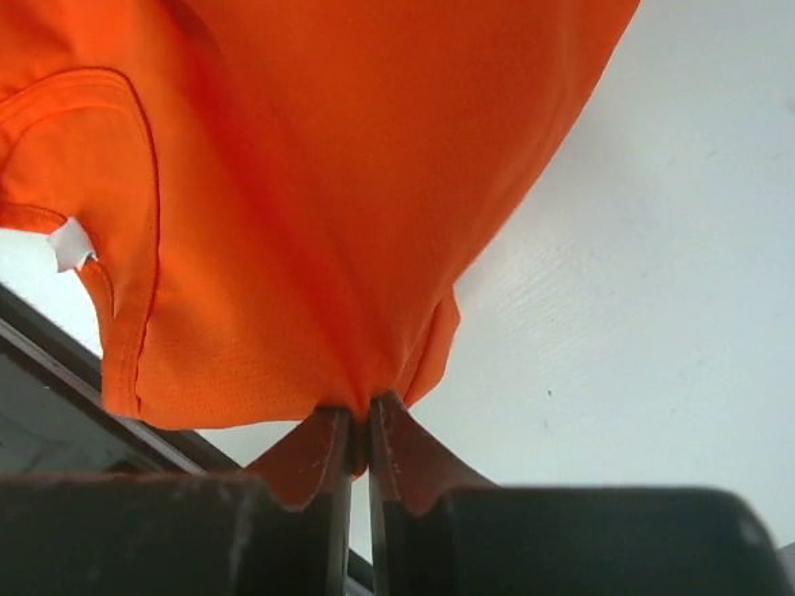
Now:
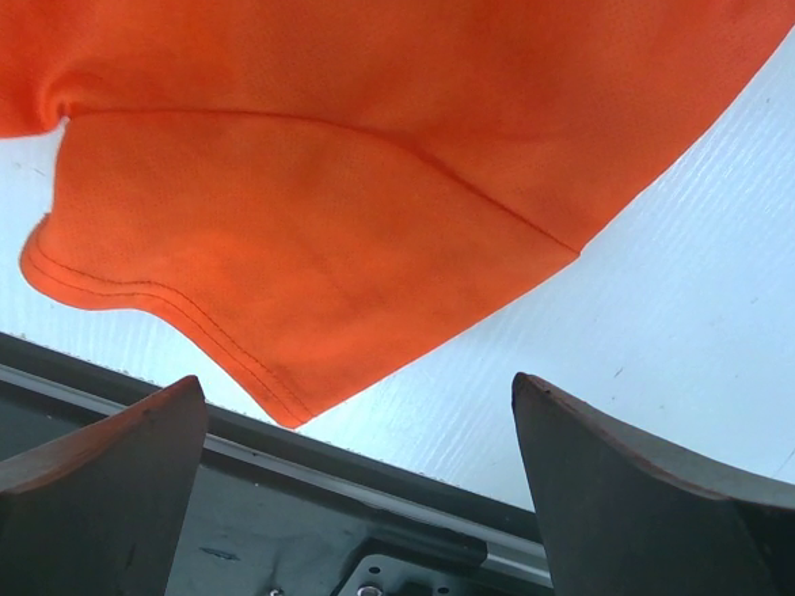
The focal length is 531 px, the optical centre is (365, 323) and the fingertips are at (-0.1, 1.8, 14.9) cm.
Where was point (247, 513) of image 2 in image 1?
[28, 409]
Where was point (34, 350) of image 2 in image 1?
out of view
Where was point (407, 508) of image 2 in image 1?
[162, 447]
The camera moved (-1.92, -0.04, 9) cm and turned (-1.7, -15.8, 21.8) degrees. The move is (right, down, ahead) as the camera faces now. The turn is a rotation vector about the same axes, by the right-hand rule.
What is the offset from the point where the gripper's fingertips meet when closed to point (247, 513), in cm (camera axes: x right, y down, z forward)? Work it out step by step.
In image 1: (28, 409)
Lens distortion: small
Without the rotation = (28, 409) rotated by (1.7, 15.8, -21.8) degrees = (250, 464)
Shift in y = 464 − 513 = -49 px
Pixels from centre = 464 − 323 = 141 px
Depth = (focal length × move down − pixels from centre × move ahead) ÷ shift = (531 × (-0.04) − 141 × 9) ÷ (-49) = (-21.24 − 1269) ÷ (-49) = -1290.24 ÷ (-49) = 26.3 cm
Right of the camera = (x − centre x) × depth ÷ focal length = (247 − 365) × 26.3 ÷ 531 = -5.8 cm
Down from the camera = (y − centre y) × depth ÷ focal length = (513 − 323) × 26.3 ÷ 531 = 9.4 cm
Offset = (right, down, depth) − fingertips = (-5.8, 9.4, 26.3) − (-0.1, 1.8, 14.9) = (-5.7, 7.6, 11.4) cm
Between the fingers? no
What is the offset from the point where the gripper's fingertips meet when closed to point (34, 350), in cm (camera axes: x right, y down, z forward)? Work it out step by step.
In image 1: out of view, so can't triangulate
Estimated depth ≈ 22.8 cm
Right of the camera ≈ -14.4 cm
Down from the camera ≈ 1.2 cm
Offset = (right, down, depth) − fingertips = (-14.4, 1.2, 22.8) − (-0.1, 1.8, 14.9) = (-14.3, -0.6, 7.9) cm
Between the fingers? no
